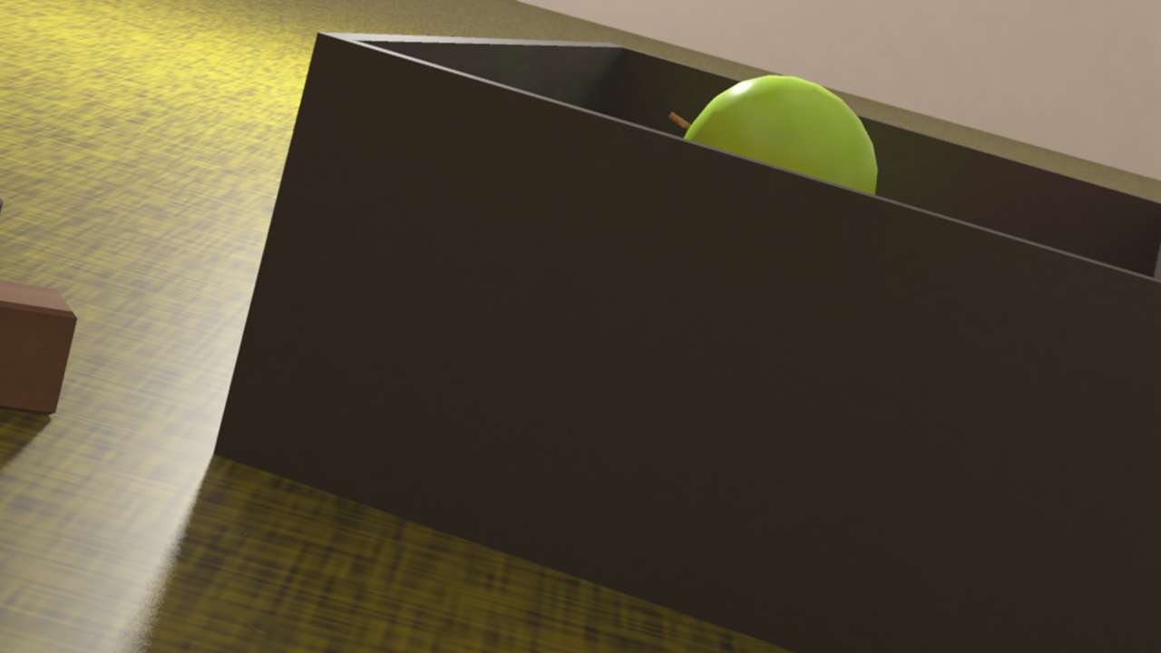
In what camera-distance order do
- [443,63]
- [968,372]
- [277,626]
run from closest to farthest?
1. [277,626]
2. [968,372]
3. [443,63]

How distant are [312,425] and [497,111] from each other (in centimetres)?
10.1

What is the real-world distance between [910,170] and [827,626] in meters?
0.385

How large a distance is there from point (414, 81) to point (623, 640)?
0.512ft

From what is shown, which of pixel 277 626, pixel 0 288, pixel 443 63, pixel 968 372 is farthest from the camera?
pixel 443 63

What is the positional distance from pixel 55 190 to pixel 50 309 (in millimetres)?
330

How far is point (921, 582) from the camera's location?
1.697 ft

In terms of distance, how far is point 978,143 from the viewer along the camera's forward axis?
3.428 metres

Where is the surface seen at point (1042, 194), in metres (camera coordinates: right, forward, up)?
(0.198, 0.861, 0.057)

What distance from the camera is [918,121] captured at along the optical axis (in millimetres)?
3638

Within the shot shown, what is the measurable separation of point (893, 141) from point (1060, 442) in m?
0.383

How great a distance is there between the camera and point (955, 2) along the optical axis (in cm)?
393.6

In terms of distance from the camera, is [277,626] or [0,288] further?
[0,288]

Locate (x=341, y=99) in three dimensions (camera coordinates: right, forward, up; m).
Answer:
(-0.064, 0.535, 0.060)

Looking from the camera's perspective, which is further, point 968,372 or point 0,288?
point 0,288

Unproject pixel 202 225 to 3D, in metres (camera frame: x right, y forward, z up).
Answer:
(-0.163, 0.869, 0.044)

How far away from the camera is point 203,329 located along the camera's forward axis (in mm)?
690

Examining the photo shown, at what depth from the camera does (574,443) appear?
1.748ft

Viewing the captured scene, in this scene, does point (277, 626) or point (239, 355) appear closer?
point (277, 626)

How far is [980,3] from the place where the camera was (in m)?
3.936

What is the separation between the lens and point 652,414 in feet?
1.729

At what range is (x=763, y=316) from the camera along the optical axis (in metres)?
0.517
